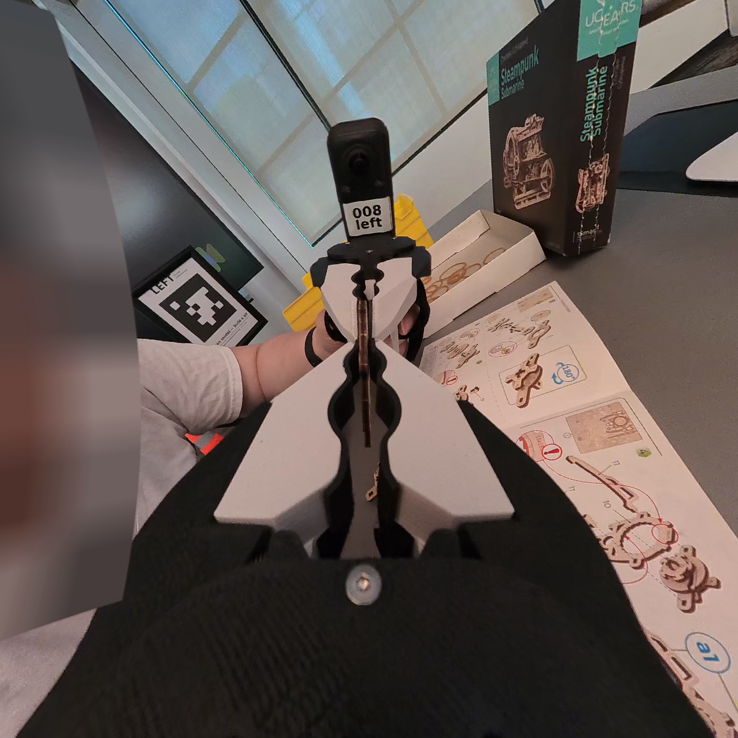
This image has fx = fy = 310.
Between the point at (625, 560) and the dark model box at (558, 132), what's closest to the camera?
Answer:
point at (625, 560)
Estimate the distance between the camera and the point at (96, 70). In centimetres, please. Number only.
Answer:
199.0
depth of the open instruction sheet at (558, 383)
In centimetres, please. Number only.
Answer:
19.6
